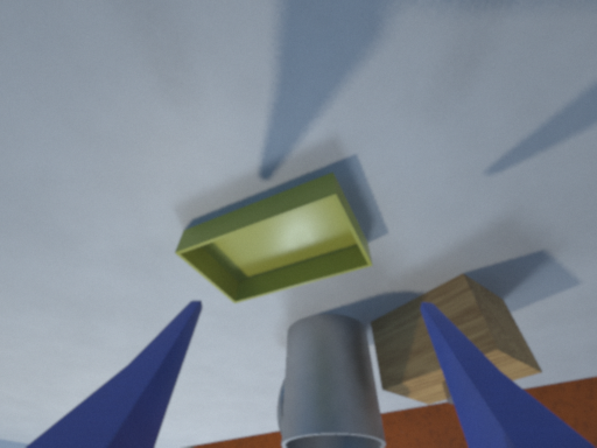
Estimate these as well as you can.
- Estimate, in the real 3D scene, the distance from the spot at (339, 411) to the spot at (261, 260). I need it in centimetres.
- Approx. 11.8 cm
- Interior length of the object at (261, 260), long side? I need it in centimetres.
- Approx. 9.9 cm
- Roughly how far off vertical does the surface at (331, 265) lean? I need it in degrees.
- Approx. 0°
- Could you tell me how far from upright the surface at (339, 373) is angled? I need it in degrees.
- Approx. 1°
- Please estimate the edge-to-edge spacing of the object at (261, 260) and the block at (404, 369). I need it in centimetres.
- Approx. 7.9 cm
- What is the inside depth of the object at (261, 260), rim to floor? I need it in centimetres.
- Approx. 1.7 cm
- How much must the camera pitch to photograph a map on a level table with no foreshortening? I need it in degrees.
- Approx. 44°
